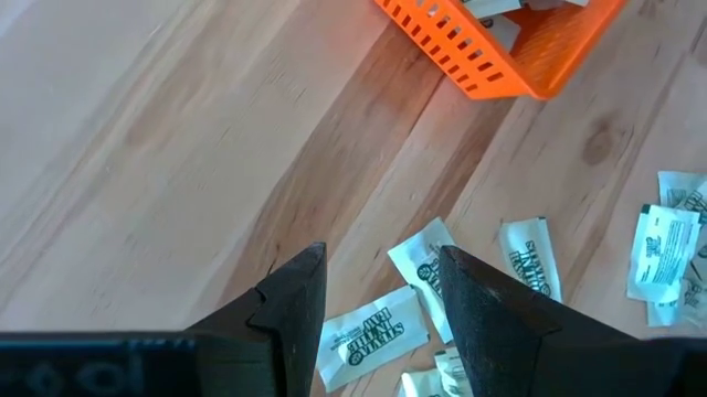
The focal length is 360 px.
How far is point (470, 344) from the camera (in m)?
0.09
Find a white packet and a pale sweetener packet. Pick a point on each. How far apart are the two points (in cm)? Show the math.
White packet: pixel (377, 332), depth ≈ 18.9 cm
Pale sweetener packet: pixel (524, 236), depth ≈ 21.2 cm
Gap across the image ≈ 10.1 cm
Depth gap = 21.2 − 18.9 = 2.3 cm
Straight-line distance = √(gap across the image² + depth gap²) = √(10.1² + 2.3²) = 10.4 cm
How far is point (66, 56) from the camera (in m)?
0.16
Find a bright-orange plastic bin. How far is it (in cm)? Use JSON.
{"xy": [492, 72], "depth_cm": 16.5}
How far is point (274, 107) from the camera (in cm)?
18.3
